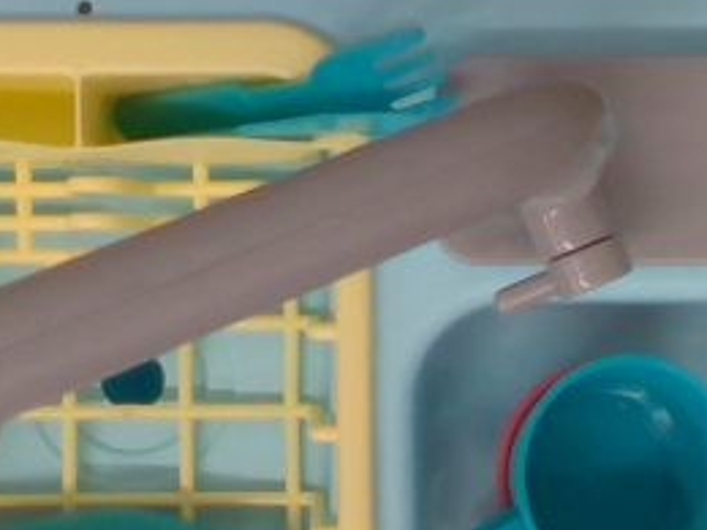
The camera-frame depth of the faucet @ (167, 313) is 0.22m.
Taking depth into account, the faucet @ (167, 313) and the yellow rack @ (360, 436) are 0.18m apart.
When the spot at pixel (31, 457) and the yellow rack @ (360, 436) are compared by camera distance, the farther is the spot at pixel (31, 457).
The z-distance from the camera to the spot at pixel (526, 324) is 0.46m.
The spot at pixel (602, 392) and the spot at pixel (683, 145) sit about 0.08m from each other.
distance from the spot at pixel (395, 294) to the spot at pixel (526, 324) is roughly 0.07m
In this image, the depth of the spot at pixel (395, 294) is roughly 0.41m.
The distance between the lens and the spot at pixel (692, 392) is 0.41m.
